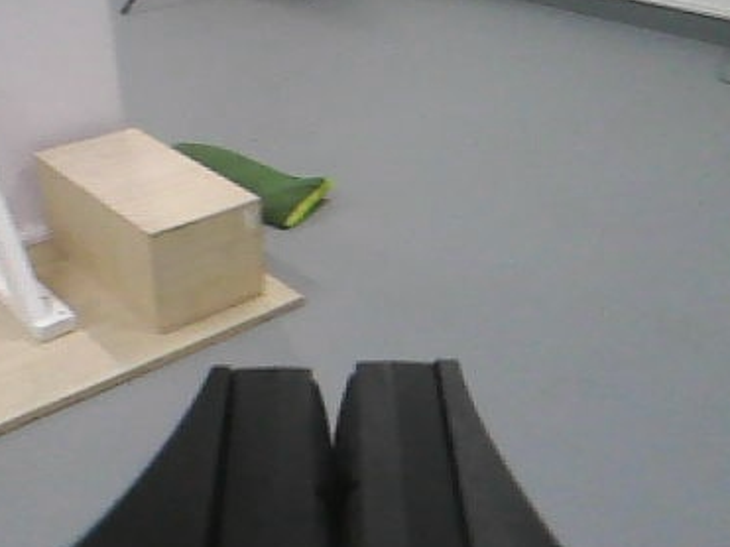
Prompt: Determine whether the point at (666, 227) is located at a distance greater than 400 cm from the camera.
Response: no

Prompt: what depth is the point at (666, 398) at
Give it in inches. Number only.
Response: 66.3

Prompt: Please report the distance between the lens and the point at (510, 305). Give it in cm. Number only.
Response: 192.6

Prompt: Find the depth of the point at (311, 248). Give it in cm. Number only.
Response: 211.9

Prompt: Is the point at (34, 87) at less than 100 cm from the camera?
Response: no

